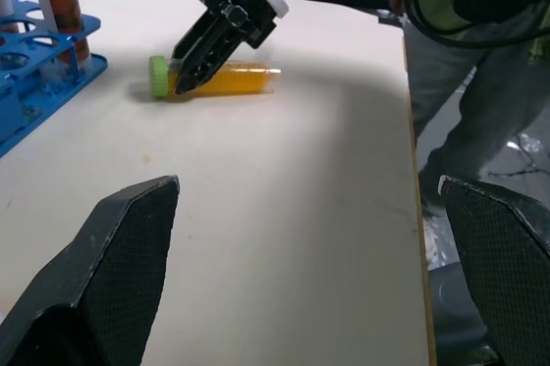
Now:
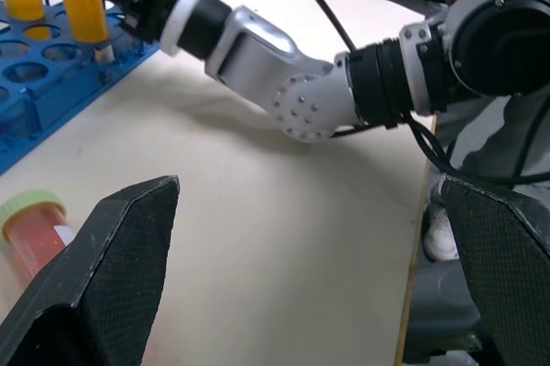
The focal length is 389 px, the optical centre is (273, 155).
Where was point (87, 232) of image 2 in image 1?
on the gripper
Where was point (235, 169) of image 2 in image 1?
[204, 200]
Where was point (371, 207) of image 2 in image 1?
[367, 222]
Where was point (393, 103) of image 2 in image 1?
moved
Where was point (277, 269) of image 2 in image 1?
[274, 316]
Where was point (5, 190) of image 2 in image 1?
out of view
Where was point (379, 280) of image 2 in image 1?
[395, 308]
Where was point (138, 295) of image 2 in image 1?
on the gripper
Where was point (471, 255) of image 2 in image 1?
on the gripper
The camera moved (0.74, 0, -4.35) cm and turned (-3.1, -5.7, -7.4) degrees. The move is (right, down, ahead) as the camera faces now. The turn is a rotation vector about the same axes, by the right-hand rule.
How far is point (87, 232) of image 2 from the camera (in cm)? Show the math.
Same point in image 1: it moves with the camera, so can't triangulate
Depth by eye ≈ 6.8 cm
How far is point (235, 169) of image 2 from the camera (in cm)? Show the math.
Same point in image 1: (204, 200)
Lens distortion: small
With the camera's turn undone = (204, 200) rotated by (3.1, 5.7, 7.4) degrees = (240, 172)
Shift in x = 240 - 235 = 5 px, too small to triangulate
Depth by eye ≈ 29.6 cm
